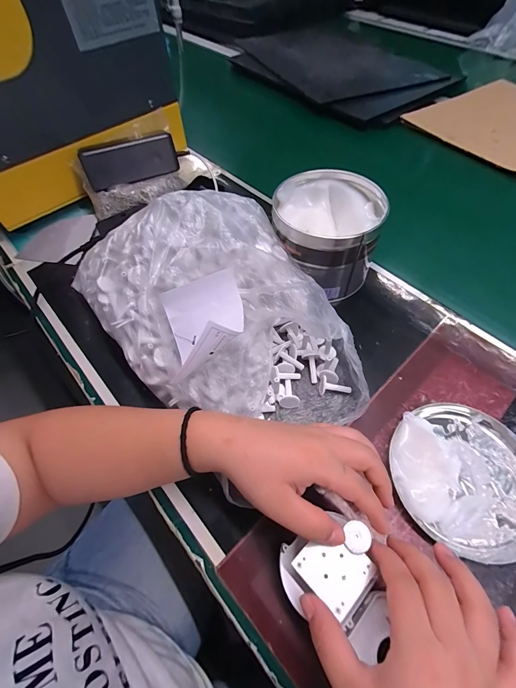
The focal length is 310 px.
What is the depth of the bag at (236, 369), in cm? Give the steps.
Edge pixels: (168, 192), (342, 424)
Real size ≈ 29.4 cm
Size in the image = sqrt((342 - 168)^2 + (424 - 192)^2) = 290 px
Depth = focal length * real size / size in the image = 310 * 29.4 / 290 = 31.4 cm
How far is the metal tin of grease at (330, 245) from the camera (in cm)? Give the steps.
Edge pixels: (331, 169), (331, 303)
Real size ≈ 16.5 cm
Size in the image = 303 - 169 = 134 px
Depth = focal length * real size / size in the image = 310 * 16.5 / 134 = 38.2 cm
